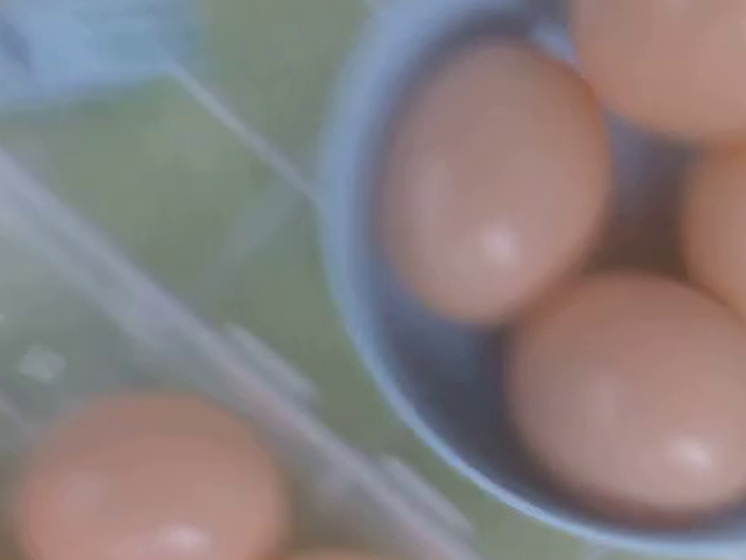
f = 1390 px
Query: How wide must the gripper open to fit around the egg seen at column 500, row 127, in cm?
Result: Maybe 5.3 centimetres.
